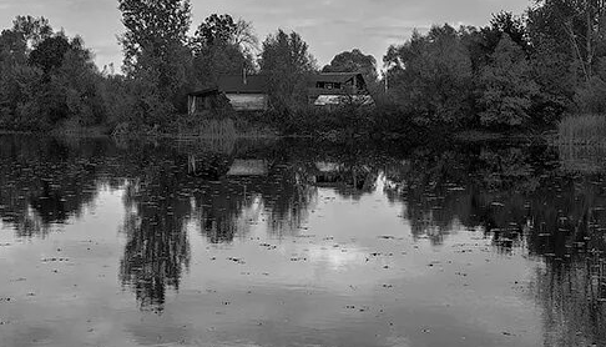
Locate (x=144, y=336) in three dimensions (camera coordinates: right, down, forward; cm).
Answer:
(-219, 223, 1280)

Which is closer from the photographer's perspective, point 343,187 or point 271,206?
point 271,206

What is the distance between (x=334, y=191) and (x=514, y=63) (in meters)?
43.5

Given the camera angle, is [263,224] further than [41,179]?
No

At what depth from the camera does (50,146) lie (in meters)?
69.4

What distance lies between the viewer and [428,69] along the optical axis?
253 feet

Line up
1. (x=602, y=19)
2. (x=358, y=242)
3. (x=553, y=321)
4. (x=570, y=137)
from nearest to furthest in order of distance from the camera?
(x=553, y=321) < (x=358, y=242) < (x=570, y=137) < (x=602, y=19)

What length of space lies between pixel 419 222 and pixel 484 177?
14702 mm

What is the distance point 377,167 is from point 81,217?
2463cm

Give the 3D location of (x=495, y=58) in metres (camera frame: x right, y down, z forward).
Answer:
(14.97, -9.11, 74.79)

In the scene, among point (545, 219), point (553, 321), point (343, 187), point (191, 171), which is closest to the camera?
point (553, 321)

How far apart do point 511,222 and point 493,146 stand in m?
41.3

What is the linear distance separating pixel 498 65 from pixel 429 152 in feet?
54.2

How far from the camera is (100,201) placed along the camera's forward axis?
96.7ft

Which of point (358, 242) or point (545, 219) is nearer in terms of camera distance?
point (358, 242)

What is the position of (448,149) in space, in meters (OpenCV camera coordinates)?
(9.67, -1.70, 64.39)

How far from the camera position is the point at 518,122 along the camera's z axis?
7370 cm

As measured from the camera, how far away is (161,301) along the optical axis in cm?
1509

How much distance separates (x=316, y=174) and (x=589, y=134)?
71.9 feet

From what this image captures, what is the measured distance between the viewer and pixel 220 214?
26.3 meters

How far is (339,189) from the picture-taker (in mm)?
35666

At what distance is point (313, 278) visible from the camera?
56.2 feet

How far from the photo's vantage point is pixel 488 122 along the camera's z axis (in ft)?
245
